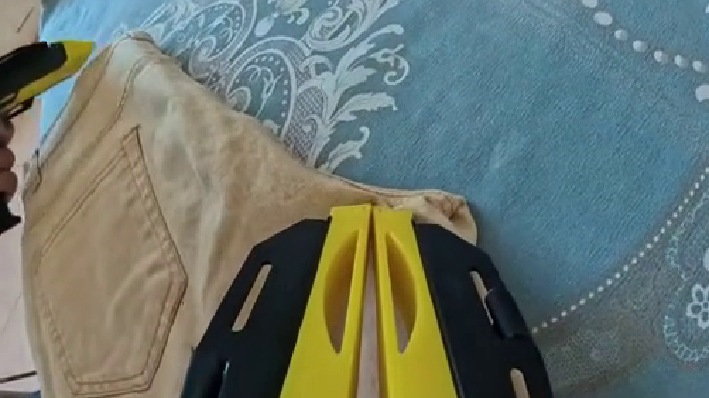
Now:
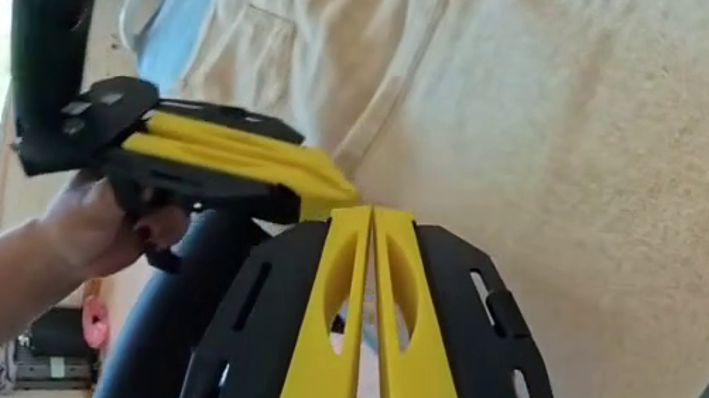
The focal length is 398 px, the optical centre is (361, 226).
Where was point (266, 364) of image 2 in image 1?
on the gripper
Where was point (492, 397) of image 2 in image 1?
on the gripper
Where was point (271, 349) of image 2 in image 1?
on the gripper
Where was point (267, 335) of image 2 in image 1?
on the gripper
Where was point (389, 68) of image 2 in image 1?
out of view
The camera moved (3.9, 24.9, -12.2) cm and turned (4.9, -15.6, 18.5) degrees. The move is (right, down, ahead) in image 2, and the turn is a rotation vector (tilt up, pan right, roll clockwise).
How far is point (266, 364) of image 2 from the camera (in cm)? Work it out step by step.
In image 1: it moves with the camera, so can't triangulate
Depth ≈ 7.3 cm
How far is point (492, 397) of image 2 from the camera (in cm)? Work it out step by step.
In image 1: it moves with the camera, so can't triangulate
Depth ≈ 6.8 cm
